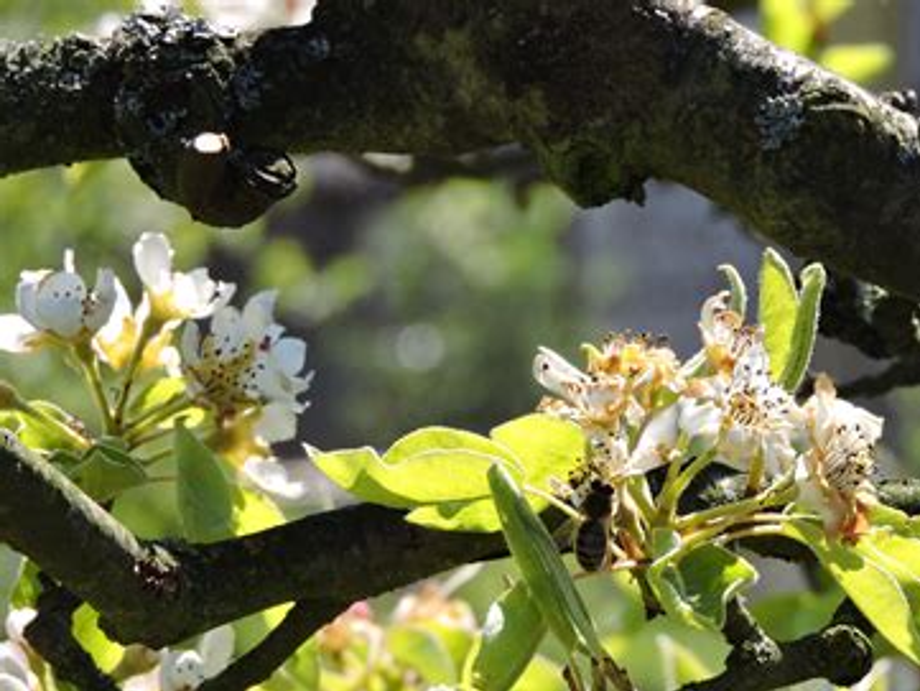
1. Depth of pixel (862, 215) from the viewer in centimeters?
That's 78.9cm.
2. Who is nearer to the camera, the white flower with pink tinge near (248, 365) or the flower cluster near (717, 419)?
It's the flower cluster.
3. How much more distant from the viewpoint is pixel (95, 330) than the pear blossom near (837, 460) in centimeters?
About 11.2cm further away.
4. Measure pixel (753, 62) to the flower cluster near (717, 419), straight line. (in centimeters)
Looks like 12.6cm.
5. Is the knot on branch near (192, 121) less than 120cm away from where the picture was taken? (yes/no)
Yes
